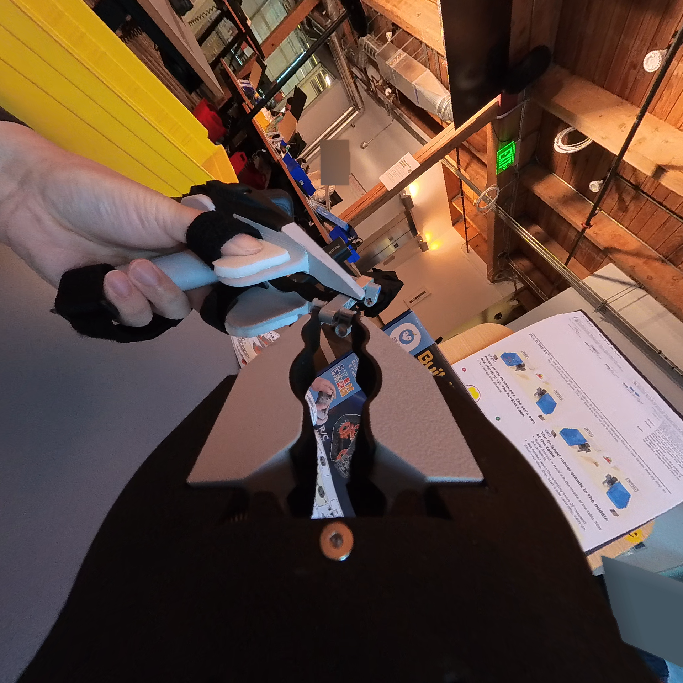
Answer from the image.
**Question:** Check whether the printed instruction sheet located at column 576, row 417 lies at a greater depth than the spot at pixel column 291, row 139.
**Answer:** no

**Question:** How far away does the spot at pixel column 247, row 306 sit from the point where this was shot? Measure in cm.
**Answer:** ~18.5 centimeters

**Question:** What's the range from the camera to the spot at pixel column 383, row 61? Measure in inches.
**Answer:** ~174.1 inches

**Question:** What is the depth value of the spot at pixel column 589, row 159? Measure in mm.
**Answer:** ~3251 millimeters

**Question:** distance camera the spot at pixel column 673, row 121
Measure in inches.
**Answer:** ~92.2 inches

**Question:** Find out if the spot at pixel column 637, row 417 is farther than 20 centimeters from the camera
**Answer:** yes

